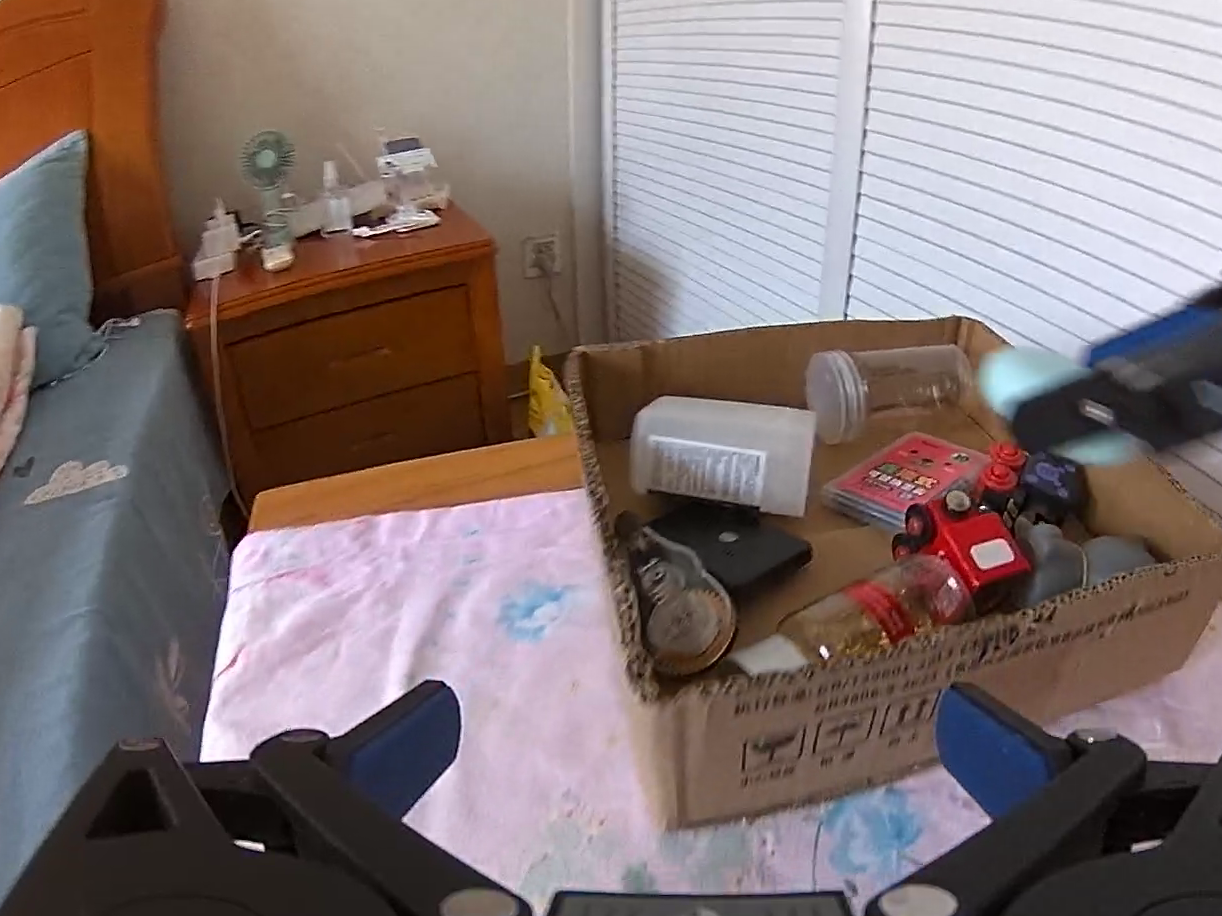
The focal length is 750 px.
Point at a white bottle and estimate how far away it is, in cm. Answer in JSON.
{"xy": [732, 452], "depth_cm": 33.1}
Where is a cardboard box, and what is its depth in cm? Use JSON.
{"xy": [720, 746], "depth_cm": 21.3}
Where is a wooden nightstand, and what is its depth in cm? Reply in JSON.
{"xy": [354, 357], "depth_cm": 99.6}
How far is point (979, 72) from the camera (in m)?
0.563
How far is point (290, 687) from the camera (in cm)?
28.5
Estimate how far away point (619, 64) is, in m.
1.214
